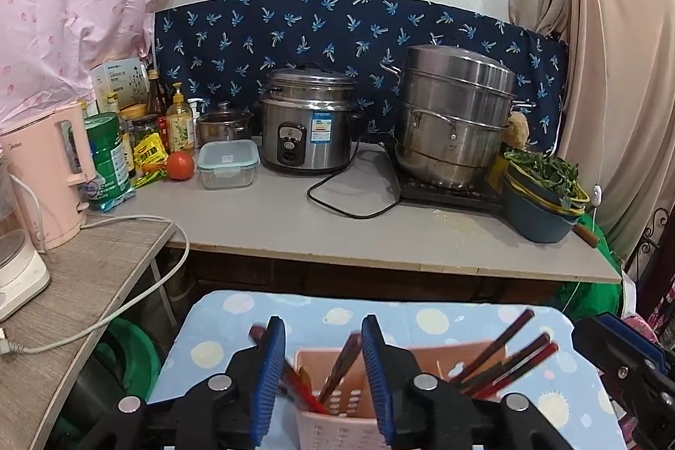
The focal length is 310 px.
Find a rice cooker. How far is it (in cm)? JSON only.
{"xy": [309, 106], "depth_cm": 66.3}
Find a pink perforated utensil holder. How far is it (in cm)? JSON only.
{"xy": [345, 439], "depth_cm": 21.4}
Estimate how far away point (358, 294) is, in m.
0.629
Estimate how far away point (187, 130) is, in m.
0.810
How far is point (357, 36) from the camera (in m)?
0.784
